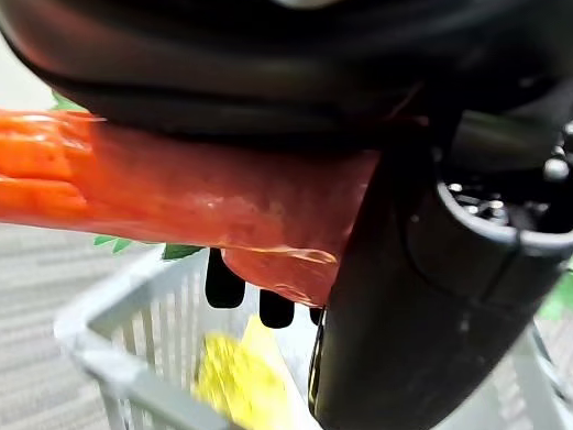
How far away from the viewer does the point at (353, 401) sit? 7.7 cm.
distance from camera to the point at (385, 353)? 6.7 cm.
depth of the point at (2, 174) 8.4 cm.
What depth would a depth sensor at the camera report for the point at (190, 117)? 6.6 cm.
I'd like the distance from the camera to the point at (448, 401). 6.9 cm.
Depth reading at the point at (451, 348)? 6.1 cm.
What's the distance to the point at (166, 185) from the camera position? 7.9 cm.
